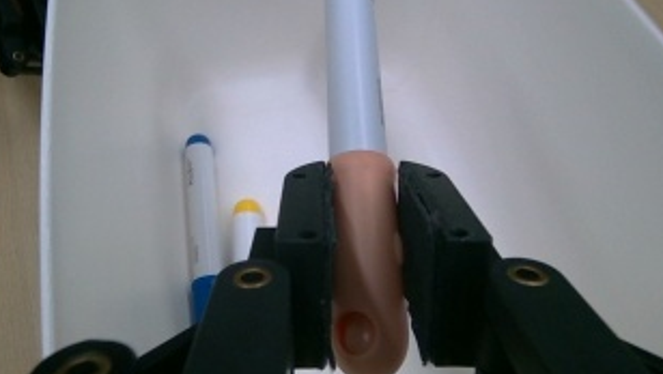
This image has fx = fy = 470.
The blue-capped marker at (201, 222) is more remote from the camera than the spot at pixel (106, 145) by 0.083 m.
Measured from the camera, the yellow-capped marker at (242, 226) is 0.243 m away.
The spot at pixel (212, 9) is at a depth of 0.252 m.
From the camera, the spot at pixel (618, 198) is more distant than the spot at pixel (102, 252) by 0.045 m.
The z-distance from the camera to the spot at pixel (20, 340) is 0.222 m.
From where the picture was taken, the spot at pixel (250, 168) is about 0.274 m away.
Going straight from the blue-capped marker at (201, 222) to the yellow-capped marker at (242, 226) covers 0.021 m.
